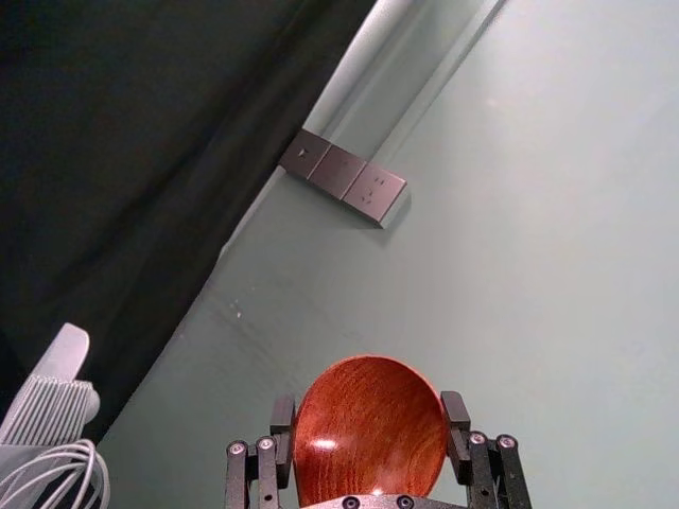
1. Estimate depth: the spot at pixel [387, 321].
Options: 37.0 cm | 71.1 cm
71.1 cm
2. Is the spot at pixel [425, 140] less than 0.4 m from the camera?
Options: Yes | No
No
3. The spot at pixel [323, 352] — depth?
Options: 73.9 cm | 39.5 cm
73.9 cm
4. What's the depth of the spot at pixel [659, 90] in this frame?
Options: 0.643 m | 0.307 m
0.643 m
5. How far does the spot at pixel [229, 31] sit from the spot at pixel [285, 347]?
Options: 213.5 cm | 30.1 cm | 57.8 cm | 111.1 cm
57.8 cm
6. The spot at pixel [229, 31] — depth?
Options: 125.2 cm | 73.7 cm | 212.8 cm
73.7 cm
